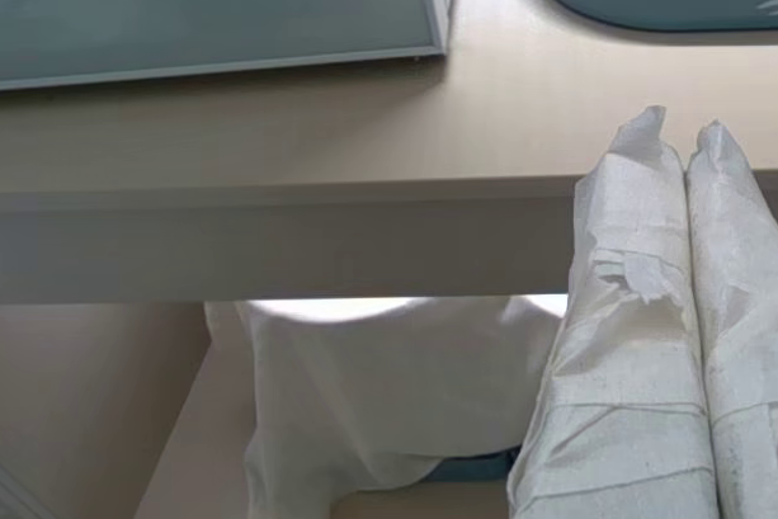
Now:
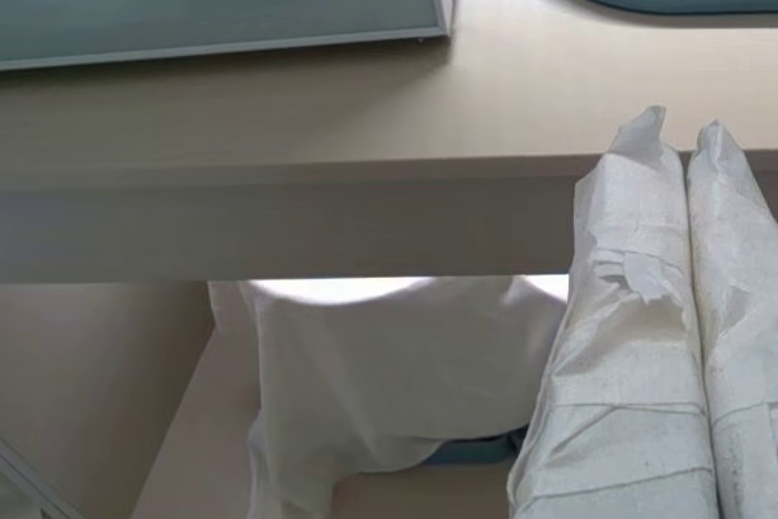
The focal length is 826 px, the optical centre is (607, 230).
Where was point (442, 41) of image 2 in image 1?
[438, 60]
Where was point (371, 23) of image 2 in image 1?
[367, 42]
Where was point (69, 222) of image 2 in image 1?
[61, 244]
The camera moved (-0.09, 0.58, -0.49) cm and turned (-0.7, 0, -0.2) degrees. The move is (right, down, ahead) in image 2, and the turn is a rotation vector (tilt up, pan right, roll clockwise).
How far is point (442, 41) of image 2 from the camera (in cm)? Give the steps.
Same point in image 1: (438, 60)
Lens distortion: small
Without the rotation = (438, 60) rotated by (0.7, 0, 0.2) degrees = (438, 49)
Shift in y = 49 − 41 = 8 px, too small to triangulate
Estimated depth ≈ 50.8 cm
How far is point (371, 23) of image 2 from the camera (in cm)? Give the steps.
Same point in image 1: (367, 42)
Lens distortion: small
Without the rotation = (367, 42) rotated by (0.7, 0, 0.2) degrees = (367, 31)
Shift in y = 31 − 23 = 8 px, too small to triangulate
Estimated depth ≈ 48.3 cm
